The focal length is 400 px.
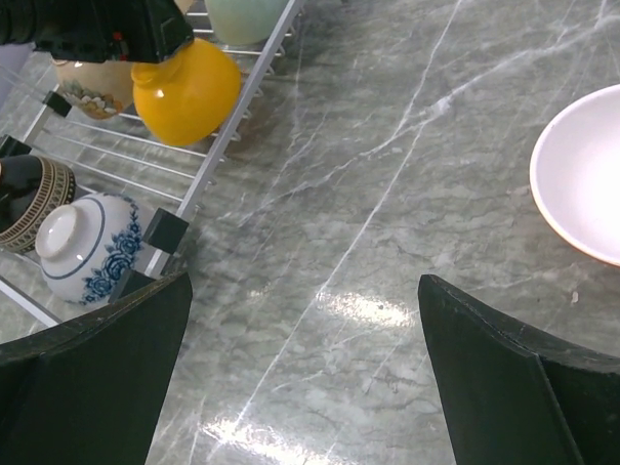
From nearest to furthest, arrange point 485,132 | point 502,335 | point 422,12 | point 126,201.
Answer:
point 502,335 < point 485,132 < point 126,201 < point 422,12

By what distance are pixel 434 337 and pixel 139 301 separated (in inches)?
3.56

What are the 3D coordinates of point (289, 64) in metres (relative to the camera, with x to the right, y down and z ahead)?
(-0.022, -0.185, 0.441)

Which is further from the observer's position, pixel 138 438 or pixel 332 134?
pixel 332 134

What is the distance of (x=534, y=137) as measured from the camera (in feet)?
1.00

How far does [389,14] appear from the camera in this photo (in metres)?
0.41

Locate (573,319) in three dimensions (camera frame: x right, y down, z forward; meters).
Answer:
(0.169, 0.056, 0.254)

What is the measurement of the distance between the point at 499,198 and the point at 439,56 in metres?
0.15

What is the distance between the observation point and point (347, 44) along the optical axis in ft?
1.36

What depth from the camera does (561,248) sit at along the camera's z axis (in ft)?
0.89

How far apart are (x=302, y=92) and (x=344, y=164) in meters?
0.11

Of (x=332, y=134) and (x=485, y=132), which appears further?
(x=332, y=134)

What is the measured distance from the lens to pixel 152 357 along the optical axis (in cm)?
11.8

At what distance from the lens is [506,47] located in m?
0.34

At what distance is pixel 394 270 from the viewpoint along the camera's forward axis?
0.31 meters

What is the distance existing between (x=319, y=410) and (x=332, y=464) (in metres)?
0.04

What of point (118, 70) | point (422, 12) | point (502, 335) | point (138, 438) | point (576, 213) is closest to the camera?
point (502, 335)

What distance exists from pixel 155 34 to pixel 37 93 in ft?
1.63

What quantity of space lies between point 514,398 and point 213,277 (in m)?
0.33

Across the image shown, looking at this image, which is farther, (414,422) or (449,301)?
(414,422)

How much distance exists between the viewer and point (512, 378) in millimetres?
77

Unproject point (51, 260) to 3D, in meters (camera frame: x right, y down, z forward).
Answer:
(-0.213, 0.023, 0.332)

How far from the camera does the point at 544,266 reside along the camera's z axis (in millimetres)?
271
